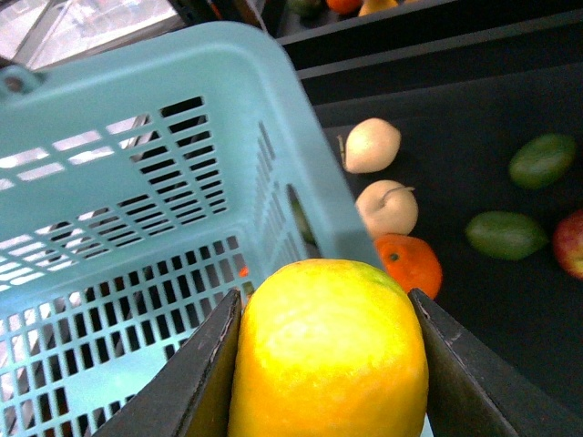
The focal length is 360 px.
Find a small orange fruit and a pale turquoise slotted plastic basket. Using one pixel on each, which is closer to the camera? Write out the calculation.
Small orange fruit: at (408, 264), depth ≈ 40.5 cm
Pale turquoise slotted plastic basket: at (137, 182), depth ≈ 24.9 cm
Comparison: 24.9 < 40.5
Closer: pale turquoise slotted plastic basket
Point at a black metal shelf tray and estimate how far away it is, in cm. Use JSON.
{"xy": [510, 109], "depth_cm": 53.0}
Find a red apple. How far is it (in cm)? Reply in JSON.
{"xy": [569, 241], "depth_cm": 37.1}
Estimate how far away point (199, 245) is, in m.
0.344
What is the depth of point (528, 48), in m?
0.524
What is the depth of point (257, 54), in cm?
17.9
